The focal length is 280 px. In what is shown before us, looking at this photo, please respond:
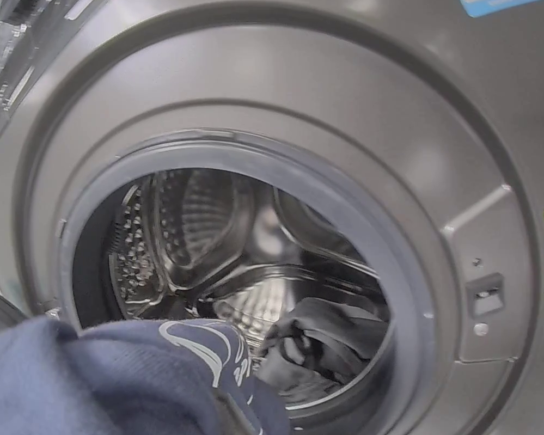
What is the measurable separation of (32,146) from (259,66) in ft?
0.668

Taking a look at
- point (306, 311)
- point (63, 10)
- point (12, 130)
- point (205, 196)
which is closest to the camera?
point (63, 10)

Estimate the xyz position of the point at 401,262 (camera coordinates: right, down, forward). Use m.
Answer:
(0.071, 0.023, 0.153)

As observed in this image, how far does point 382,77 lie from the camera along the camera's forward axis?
13.6 cm

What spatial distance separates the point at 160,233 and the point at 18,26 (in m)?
0.429

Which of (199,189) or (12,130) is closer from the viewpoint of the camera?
(12,130)

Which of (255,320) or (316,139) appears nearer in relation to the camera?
(316,139)

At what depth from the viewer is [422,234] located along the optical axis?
0.153 metres

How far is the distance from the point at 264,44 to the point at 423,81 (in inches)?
3.23

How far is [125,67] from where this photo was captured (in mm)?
158

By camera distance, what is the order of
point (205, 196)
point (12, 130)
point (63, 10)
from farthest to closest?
point (205, 196), point (12, 130), point (63, 10)

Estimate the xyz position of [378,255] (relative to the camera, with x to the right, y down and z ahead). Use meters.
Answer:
(0.058, 0.019, 0.154)

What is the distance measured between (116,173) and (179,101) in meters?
0.067

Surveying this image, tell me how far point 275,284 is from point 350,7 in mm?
440

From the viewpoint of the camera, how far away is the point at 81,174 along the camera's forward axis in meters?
0.191

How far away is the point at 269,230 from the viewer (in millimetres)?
471

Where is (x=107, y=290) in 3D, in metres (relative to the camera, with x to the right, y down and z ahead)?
(-0.183, 0.083, 0.275)

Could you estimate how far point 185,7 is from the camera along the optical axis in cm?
13.8

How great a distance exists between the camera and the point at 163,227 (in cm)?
52.2

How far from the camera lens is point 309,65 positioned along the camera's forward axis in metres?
0.142

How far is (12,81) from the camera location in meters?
0.167

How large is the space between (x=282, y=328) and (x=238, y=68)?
0.955ft
